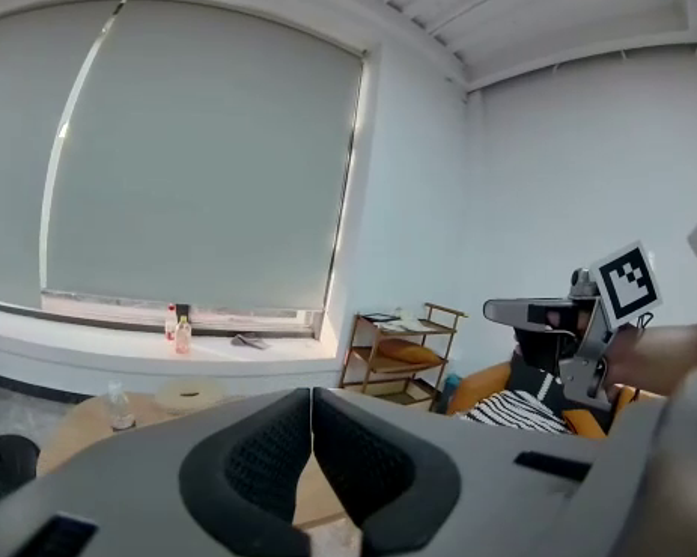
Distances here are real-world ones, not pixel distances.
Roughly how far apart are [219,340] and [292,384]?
575 millimetres

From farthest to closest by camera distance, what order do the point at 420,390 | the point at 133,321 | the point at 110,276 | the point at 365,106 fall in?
the point at 420,390 → the point at 365,106 → the point at 133,321 → the point at 110,276

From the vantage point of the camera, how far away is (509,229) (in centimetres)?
167.6

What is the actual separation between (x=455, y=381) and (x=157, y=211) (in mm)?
2385

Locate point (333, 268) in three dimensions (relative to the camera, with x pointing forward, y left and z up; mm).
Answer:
(1640, 107, 71)

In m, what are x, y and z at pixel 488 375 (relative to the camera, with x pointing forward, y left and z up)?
(1.297, -0.894, -0.604)

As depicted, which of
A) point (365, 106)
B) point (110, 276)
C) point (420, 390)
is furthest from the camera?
point (420, 390)

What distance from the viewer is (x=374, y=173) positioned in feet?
4.646

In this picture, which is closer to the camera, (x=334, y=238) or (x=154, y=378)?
(x=154, y=378)

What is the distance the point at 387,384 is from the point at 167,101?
8.254ft

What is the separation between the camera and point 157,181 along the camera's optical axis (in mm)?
940

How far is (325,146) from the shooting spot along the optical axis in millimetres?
1448

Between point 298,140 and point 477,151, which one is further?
point 477,151

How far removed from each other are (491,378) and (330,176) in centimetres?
170.3

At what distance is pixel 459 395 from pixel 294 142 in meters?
1.842

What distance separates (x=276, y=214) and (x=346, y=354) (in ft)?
3.438

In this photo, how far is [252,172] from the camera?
1224 mm

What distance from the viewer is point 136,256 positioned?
94.9 centimetres

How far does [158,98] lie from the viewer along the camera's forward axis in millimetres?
822

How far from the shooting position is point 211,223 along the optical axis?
3.792 feet

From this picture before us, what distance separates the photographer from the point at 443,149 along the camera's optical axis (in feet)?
5.769

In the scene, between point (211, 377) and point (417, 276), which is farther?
point (417, 276)

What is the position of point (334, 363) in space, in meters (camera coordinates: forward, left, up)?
(1.524, 0.084, -0.590)
